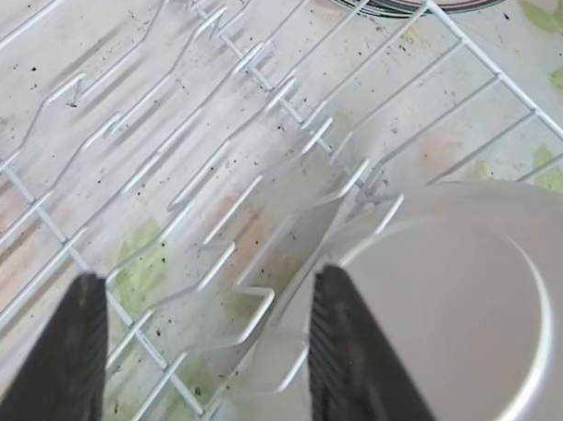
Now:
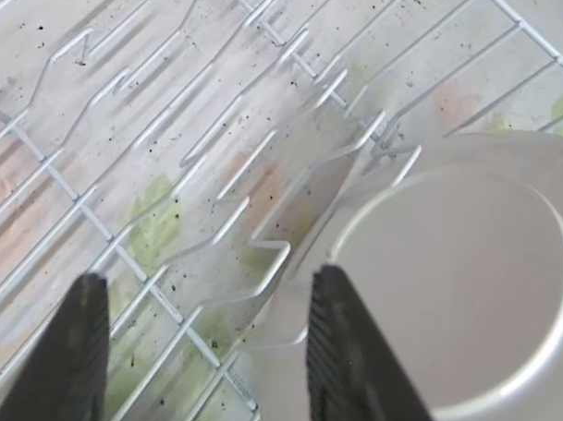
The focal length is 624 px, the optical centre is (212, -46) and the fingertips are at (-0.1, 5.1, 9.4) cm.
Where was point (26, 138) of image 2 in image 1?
[16, 180]
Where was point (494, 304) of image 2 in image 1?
[472, 352]
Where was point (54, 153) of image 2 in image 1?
[43, 195]
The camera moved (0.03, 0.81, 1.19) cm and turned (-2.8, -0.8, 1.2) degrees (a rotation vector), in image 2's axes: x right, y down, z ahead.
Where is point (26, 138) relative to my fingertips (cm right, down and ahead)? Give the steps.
Same point in image 1: (16, 180)
Lens distortion: small, but non-square pixels can throw off triangulation
Estimated depth ≈ 33.9 cm
Right of the camera ≈ -10.1 cm
Down from the camera ≈ 9.4 cm
From the fingertips = (right, down, depth) - fingertips = (-10.1, 9.4, 33.9) - (-0.1, 5.1, 9.4) = (-10.0, 4.3, 24.5) cm
Would the fingertips close on that exact spot? no
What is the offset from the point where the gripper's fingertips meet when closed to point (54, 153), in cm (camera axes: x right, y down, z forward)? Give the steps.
Same point in image 1: (43, 195)
Lens distortion: small, but non-square pixels can throw off triangulation
Estimated depth ≈ 31.9 cm
Right of the camera ≈ -8.1 cm
Down from the camera ≈ 9.5 cm
From the fingertips = (right, down, depth) - fingertips = (-8.1, 9.5, 31.9) - (-0.1, 5.1, 9.4) = (-8.0, 4.4, 22.5) cm
Would the fingertips close on that exact spot? no
